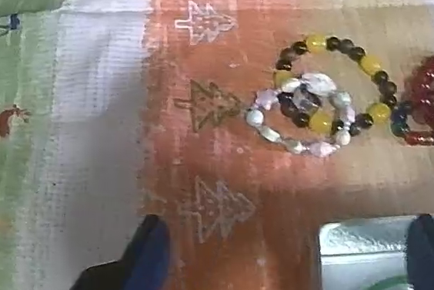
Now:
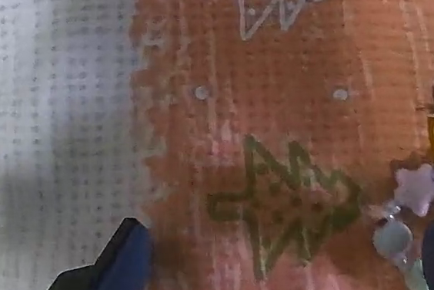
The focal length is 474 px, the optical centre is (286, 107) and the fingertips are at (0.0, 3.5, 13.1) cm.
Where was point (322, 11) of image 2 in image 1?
[226, 34]
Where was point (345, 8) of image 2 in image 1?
[237, 33]
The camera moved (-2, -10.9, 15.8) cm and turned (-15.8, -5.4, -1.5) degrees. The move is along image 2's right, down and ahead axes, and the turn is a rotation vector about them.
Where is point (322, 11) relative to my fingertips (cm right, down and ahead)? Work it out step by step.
Match in image 1: (226, 34)
Lens distortion: small
Without the rotation = (226, 34) rotated by (15.8, 5.4, 1.5) degrees = (272, -110)
Disparity in y = -110 − 11 = -121 px
Pixels from centre = -110 − 107 = -217 px
Depth = (focal length × move down − pixels from centre × move ahead) ÷ disparity = (474 × (-10.9) − (-217) × 15.8) ÷ (-121) = (-5166.6 − (-3428.6)) ÷ (-121) = -1738 ÷ (-121) = 14.4 cm
Right of the camera = (x − centre x) × depth ÷ focal length = (322 − 286) × 14.4 ÷ 474 = 1.1 cm
Down from the camera = (y − centre y) × depth ÷ focal length = (11 − 107) × 14.4 ÷ 474 = -2.9 cm
From the fingertips = (right, down, depth) − fingertips = (1.1, -2.9, 14.4) − (0.0, 3.5, 13.1) = (1.1, -6.4, 1.3) cm
Between the fingers? no
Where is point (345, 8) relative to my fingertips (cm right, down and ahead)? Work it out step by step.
Match in image 1: (237, 33)
Lens distortion: small
Without the rotation = (237, 33) rotated by (15.8, 5.4, 1.5) degrees = (284, -111)
Disparity in y = -111 − 8 = -119 px
Pixels from centre = -111 − 107 = -218 px
Depth = (focal length × move down − pixels from centre × move ahead) ÷ disparity = (474 × (-10.9) − (-218) × 15.8) ÷ (-119) = (-5166.6 − (-3444.4)) ÷ (-119) = -1722.2 ÷ (-119) = 14.5 cm
Right of the camera = (x − centre x) × depth ÷ focal length = (345 − 286) × 14.5 ÷ 474 = 1.8 cm
Down from the camera = (y − centre y) × depth ÷ focal length = (8 − 107) × 14.5 ÷ 474 = -3.0 cm
From the fingertips = (right, down, depth) − fingertips = (1.8, -3.0, 14.5) − (0.0, 3.5, 13.1) = (1.8, -6.5, 1.4) cm
Between the fingers? no
